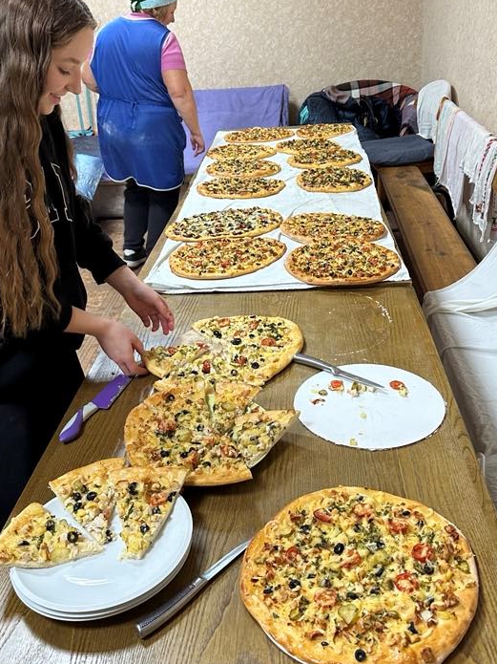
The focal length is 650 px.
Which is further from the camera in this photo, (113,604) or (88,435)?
(88,435)

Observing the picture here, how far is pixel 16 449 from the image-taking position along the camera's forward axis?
1342mm

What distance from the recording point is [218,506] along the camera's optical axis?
1.05m

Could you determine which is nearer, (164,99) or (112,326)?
(112,326)

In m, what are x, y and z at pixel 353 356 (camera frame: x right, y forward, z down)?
(0.23, 1.43, 0.05)

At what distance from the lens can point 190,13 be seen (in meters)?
5.11

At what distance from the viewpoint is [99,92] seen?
344cm

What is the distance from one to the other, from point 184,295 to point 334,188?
1.06m

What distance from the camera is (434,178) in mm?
4054

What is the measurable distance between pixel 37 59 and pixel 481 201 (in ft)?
7.50

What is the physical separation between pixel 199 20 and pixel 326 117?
136 centimetres

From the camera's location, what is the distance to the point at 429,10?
465cm

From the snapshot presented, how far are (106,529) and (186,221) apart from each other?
1561 mm

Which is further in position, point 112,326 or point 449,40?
point 449,40

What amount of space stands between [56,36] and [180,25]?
15.0 feet

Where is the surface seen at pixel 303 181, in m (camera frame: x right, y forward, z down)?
(0.24, 2.72, -0.64)

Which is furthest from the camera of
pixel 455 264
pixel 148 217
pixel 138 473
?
pixel 148 217

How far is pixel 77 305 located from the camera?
1.39 m

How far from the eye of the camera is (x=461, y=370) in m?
1.97

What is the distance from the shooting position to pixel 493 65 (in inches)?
117

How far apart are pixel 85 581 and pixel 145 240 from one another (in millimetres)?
3925

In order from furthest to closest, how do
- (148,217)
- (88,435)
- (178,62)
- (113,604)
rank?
(148,217)
(178,62)
(88,435)
(113,604)

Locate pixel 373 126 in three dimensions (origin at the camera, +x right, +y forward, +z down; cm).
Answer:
(97, 491, -159)
